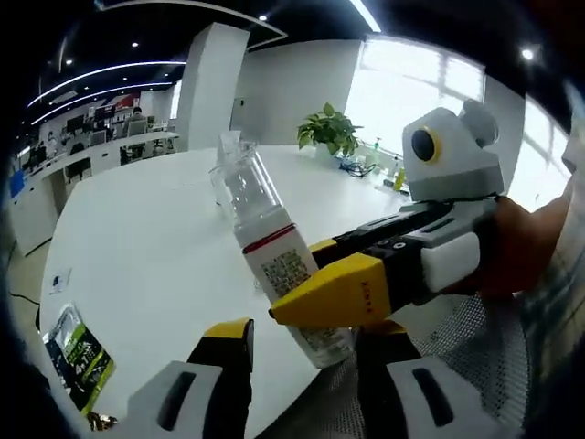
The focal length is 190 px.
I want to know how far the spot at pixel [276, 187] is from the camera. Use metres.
0.600
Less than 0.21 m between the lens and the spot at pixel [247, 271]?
no
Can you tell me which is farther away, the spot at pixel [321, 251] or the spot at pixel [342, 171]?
spot at pixel [342, 171]
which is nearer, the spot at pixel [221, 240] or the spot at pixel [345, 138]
spot at pixel [221, 240]
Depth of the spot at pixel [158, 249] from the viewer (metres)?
0.270
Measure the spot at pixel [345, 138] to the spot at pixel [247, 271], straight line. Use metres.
1.030
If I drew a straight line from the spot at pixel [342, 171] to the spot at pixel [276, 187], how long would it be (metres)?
0.560
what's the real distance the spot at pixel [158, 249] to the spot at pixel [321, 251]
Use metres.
0.305
